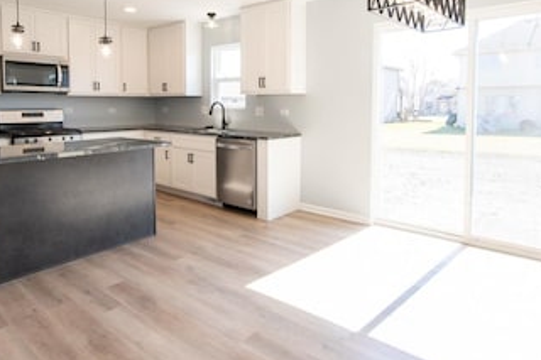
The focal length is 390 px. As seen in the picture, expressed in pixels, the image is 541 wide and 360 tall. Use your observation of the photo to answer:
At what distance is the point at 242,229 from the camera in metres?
4.11

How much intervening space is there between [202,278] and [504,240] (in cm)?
261

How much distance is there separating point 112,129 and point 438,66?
4.17 metres

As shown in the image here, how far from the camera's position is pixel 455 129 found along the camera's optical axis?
371 centimetres

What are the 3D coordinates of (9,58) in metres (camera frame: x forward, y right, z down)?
(4.17, -3.02, -1.42)

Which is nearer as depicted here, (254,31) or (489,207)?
(489,207)

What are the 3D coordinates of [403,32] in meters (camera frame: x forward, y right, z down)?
(3.82, 1.33, -1.52)

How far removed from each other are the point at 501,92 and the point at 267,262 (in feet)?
8.14

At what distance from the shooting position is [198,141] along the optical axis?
4891 mm

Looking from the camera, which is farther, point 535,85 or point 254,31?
point 254,31

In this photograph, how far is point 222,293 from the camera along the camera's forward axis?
2.80 m

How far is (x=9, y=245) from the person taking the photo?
2.82m

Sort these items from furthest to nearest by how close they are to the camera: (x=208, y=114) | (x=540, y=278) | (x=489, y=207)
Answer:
1. (x=208, y=114)
2. (x=489, y=207)
3. (x=540, y=278)

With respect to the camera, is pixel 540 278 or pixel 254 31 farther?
pixel 254 31

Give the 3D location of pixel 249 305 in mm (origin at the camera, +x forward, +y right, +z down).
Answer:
(2658, -149, 764)

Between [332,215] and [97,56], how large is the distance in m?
3.72

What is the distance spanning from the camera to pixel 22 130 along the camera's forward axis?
15.0 ft

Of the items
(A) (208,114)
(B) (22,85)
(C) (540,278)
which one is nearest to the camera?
(C) (540,278)

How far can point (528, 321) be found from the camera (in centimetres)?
255

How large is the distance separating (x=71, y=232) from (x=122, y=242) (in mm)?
504

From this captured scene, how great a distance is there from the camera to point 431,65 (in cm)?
375

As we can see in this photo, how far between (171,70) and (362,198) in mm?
3228

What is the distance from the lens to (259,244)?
370 centimetres
